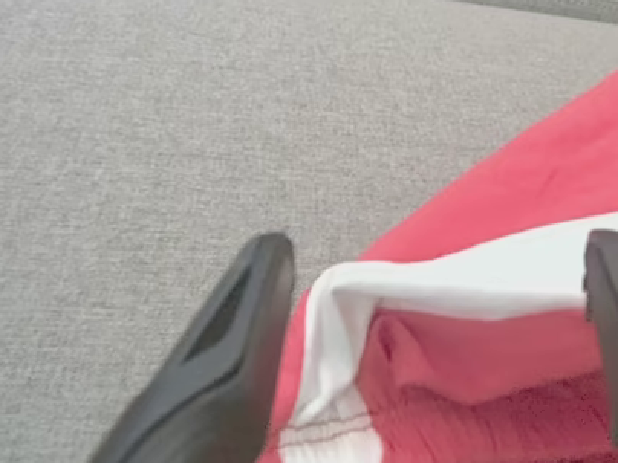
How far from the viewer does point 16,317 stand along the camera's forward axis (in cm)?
20.1

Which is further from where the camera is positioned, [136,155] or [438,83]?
[438,83]

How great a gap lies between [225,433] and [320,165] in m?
0.182

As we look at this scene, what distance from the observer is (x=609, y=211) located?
0.184 meters

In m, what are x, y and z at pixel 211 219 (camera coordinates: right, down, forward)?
(-0.028, -0.004, 0.232)

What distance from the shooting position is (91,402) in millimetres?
185

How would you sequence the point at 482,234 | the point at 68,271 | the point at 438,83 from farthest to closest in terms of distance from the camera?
the point at 438,83, the point at 68,271, the point at 482,234

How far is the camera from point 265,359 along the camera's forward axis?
3.49 inches

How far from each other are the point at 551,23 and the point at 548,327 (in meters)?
0.302

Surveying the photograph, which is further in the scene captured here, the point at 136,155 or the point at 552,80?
the point at 552,80

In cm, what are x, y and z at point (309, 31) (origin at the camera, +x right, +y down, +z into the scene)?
(0.1, -9.2, 34.5)

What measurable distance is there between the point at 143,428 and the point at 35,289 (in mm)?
141

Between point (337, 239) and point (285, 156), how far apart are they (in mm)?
44

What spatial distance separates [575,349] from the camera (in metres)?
0.144

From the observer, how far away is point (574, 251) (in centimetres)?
15.0

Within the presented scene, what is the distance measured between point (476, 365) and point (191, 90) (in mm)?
176

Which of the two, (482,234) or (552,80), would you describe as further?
(552,80)

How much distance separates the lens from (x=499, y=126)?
28.8cm

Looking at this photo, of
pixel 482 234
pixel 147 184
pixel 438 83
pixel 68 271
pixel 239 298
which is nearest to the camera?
pixel 239 298

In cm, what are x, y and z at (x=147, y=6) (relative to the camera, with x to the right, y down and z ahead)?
(-7.1, -10.1, 34.7)

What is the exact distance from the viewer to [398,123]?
28.3 centimetres

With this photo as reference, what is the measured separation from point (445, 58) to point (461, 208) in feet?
0.525

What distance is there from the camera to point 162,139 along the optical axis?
260 millimetres
